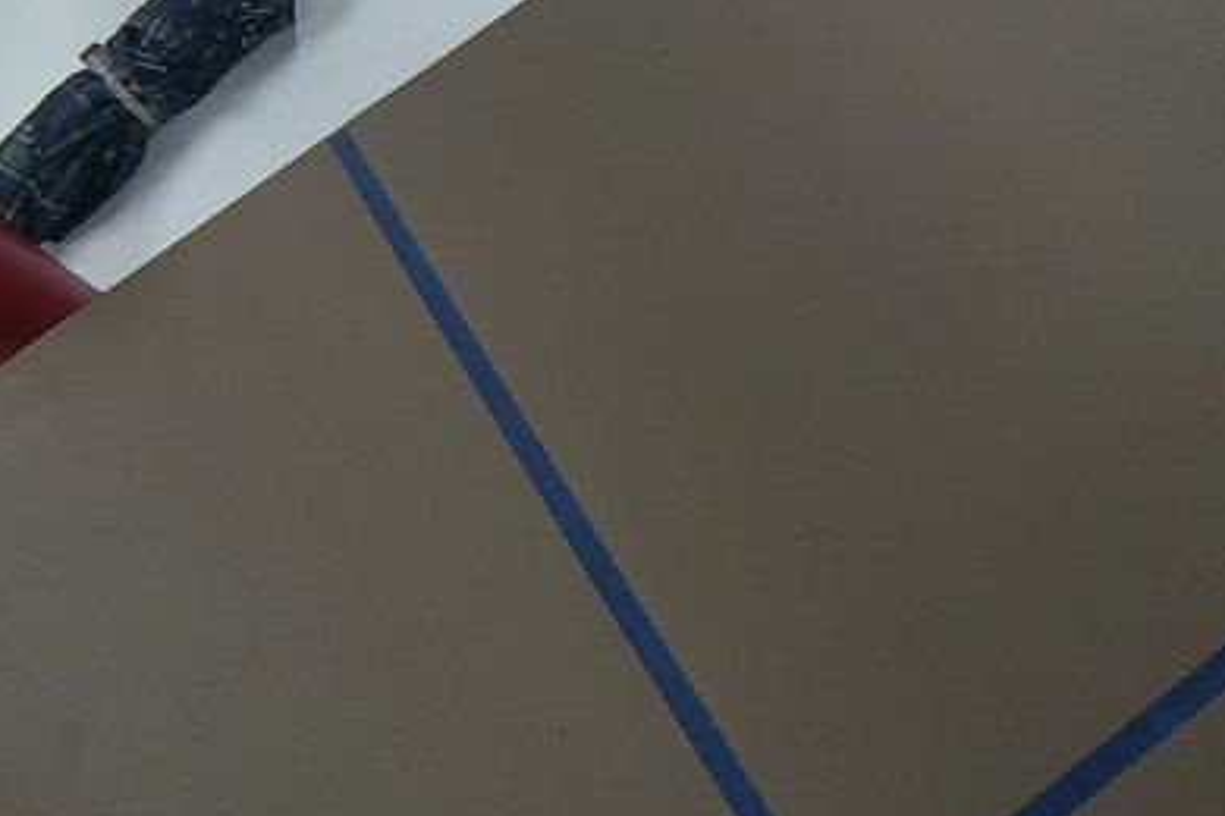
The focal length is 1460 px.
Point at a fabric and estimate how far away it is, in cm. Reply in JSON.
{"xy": [73, 152], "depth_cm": 76.0}
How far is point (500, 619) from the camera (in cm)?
50.7
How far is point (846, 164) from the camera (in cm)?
56.3
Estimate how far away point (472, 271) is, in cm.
58.2
